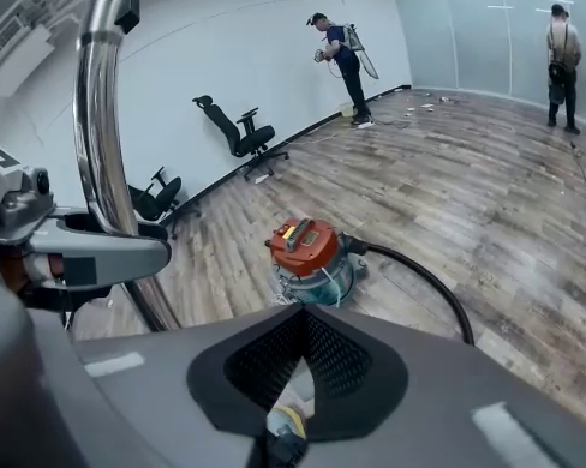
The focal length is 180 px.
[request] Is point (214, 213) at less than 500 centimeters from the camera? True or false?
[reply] True.
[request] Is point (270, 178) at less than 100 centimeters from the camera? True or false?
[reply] False.
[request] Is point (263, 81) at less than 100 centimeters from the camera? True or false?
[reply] False.
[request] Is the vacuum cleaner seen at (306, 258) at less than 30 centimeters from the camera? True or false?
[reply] False.
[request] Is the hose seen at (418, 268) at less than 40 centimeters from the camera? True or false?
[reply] False.
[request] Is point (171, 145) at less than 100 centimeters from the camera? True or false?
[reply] False.
